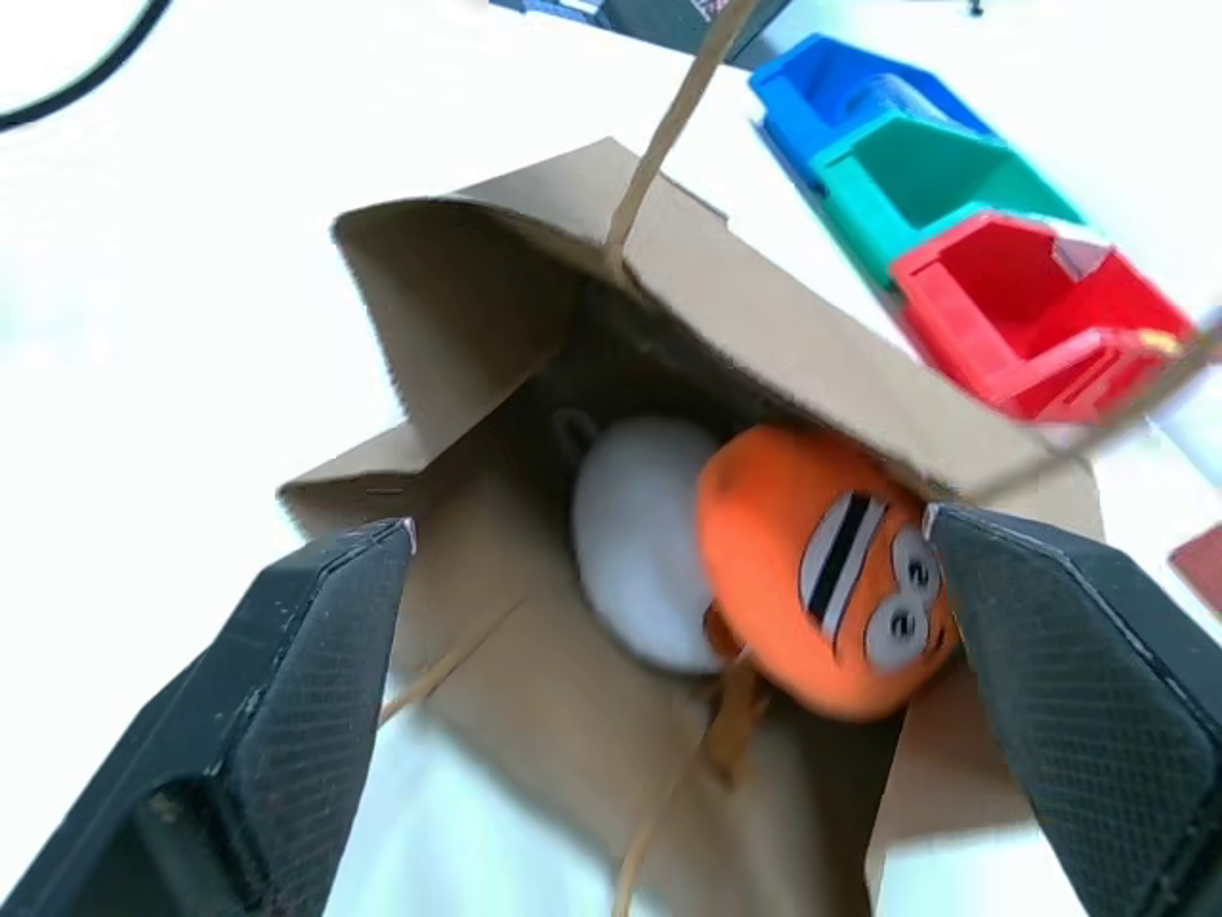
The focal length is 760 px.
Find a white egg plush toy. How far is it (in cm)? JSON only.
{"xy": [634, 501], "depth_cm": 22.8}
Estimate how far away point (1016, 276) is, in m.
0.513
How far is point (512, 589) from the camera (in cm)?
23.7
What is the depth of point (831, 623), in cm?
18.2
